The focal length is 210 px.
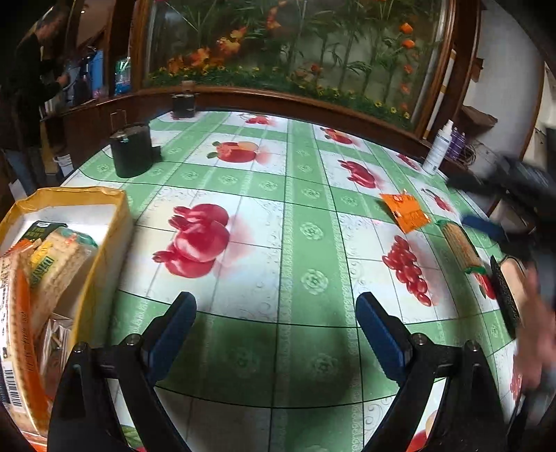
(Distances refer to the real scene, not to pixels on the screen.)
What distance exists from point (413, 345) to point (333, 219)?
6.88 inches

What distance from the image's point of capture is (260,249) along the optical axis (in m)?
0.181

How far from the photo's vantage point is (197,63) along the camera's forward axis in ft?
2.718

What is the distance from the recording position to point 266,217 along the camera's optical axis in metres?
0.210

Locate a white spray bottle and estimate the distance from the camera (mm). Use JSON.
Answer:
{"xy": [439, 148], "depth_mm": 421}

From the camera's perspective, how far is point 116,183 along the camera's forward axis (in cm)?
21.1

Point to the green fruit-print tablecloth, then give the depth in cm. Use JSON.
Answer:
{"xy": [278, 243], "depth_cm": 18.8}

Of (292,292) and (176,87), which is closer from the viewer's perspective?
(292,292)

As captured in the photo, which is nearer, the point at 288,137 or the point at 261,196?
the point at 261,196

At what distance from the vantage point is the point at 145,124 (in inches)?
8.59

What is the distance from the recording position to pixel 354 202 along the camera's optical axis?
0.262 m

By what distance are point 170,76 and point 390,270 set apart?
136.1 centimetres

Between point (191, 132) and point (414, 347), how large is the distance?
42.6 centimetres

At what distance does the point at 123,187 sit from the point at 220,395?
0.243m

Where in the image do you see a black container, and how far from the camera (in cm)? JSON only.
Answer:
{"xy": [130, 151], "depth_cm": 20.3}

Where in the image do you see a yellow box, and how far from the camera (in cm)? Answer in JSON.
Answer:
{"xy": [104, 223], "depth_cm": 14.9}

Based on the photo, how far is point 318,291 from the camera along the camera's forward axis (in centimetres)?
15.9

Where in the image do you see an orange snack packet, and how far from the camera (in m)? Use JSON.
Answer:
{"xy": [407, 212], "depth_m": 0.253}

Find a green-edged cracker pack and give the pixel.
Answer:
(460, 247)

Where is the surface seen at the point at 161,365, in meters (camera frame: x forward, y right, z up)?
(0.064, -0.046, -0.052)

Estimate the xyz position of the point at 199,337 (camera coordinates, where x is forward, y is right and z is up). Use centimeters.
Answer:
(11.9, -4.9, -6.6)

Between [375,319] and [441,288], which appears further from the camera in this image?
[441,288]

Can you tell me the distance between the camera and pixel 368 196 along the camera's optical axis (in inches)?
11.12
